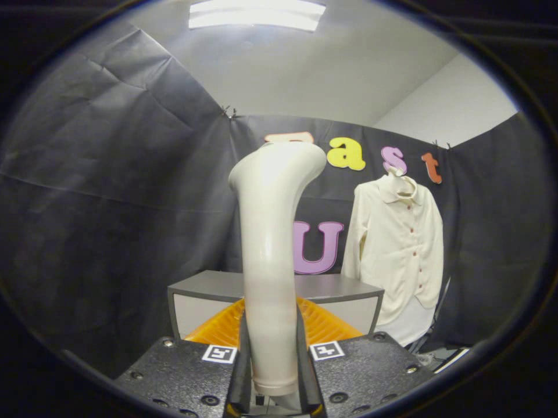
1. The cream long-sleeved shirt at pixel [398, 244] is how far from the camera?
It's roughly 21.4 inches from the lens.
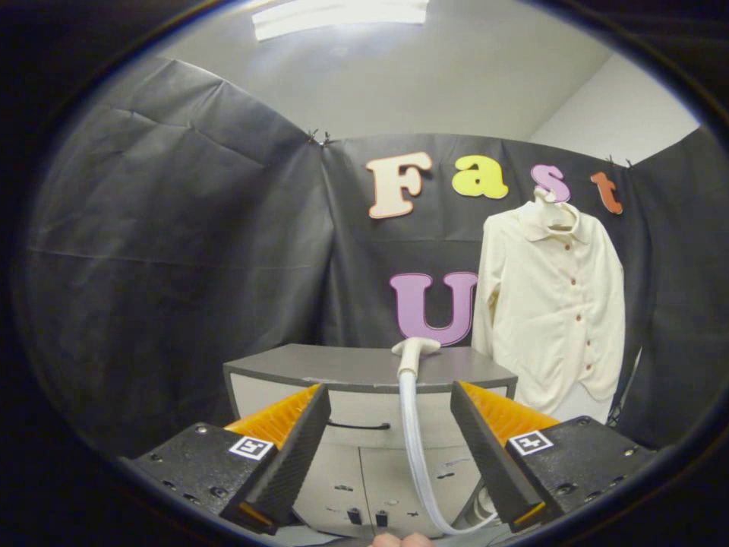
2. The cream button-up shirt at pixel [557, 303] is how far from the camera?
It's roughly 17.1 inches from the lens.
